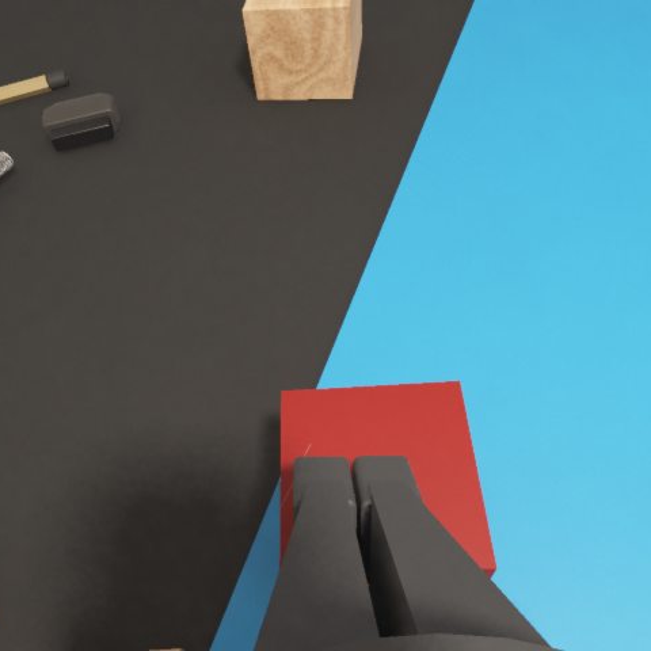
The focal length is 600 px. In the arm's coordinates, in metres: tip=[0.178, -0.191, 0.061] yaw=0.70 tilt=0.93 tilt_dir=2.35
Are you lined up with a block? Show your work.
Block: pixel (304, 48)
Spot straight below the gripper: (352, 517)
Error right in the image: about -0.009 m
Error up in the image: about 0.214 m
Image right, in the arm's axes = (cos(yaw), sin(yaw)) = (cos(0.70), sin(0.70)) = (0.765, 0.644)
Image up, in the arm's axes = (-sin(yaw), cos(yaw)) = (-0.644, 0.765)
Move = error right * image right + error up * image up = -0.009 * (0.765, 0.644) + 0.214 * (-0.644, 0.765) = (-0.145, 0.158) m
Goal = tip + move = (0.178, -0.191) + (-0.145, 0.158) = (0.033, -0.033) m
Length of the move = sqrt((-0.145)^2 + 0.158^2) = 0.214 m
Lined up (within 0.02 m)? 0.214 >= 0.02, so no
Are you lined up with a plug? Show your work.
Plug: pixel (82, 121)
Spot straight below the gripper: (352, 517)
Error right in the image: about -0.114 m
Error up in the image: about 0.202 m
Image right, in the arm's axes = (cos(yaw), sin(yaw)) = (cos(0.70), sin(0.70)) = (0.765, 0.644)
Image up, in the arm's axes = (-sin(yaw), cos(yaw)) = (-0.644, 0.765)
Move = error right * image right + error up * image up = -0.114 * (0.765, 0.644) + 0.202 * (-0.644, 0.765) = (-0.217, 0.081) m
Goal = tip + move = (0.178, -0.191) + (-0.217, 0.081) = (-0.039, -0.110) m
Length of the move = sqrt((-0.217)^2 + 0.081^2) = 0.232 m
Lined up (within 0.02 m)? 0.232 >= 0.02, so no
